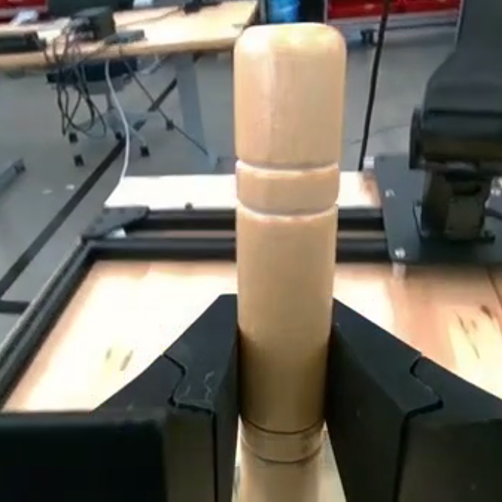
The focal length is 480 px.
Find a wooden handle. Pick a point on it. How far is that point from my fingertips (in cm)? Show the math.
Where the fingertips would meet: at (279, 322), depth ≈ 11.0 cm
Wooden handle: at (288, 55), depth ≈ 6.9 cm
Forward = object depth − fingertip depth = 6.9 − 11.0 = -4.1 cm
Right of the fingertips ≈ -0.2 cm
Down from the fingertips ≈ -4.5 cm
Straight-line distance = √(forward² + right² + down²) = √((-4.1)² + (-0.2)² + (-4.5)²) = 6.1 cm
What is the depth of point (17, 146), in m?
3.080
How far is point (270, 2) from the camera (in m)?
3.661
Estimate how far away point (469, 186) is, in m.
0.408
